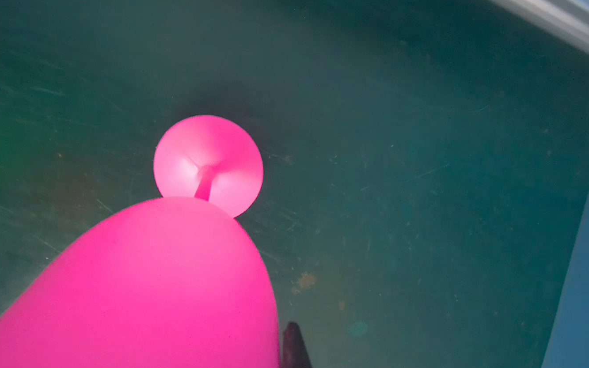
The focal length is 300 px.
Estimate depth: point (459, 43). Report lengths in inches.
Approx. 11.1 inches.
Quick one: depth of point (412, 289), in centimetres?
Approx. 29.5 centimetres.
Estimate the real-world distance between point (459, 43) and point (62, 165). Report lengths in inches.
Approx. 13.6 inches.
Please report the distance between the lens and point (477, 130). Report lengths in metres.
Approx. 0.297 metres.
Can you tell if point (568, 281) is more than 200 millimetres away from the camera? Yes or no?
Yes.
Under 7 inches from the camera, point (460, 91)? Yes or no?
No.
